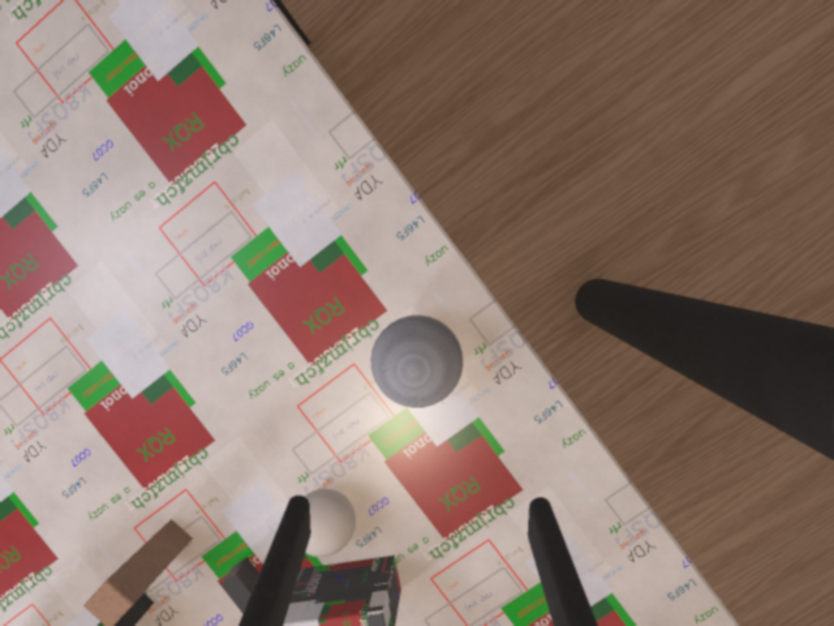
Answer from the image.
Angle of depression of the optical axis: 82°
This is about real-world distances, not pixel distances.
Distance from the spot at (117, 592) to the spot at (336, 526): 13 centimeters
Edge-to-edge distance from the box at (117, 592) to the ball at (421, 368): 18 centimeters
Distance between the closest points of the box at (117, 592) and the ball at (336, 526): 8 centimeters
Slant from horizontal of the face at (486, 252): 0°
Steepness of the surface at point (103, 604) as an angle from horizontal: 0°
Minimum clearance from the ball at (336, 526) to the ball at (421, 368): 8 centimeters
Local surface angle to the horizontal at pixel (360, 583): 90°
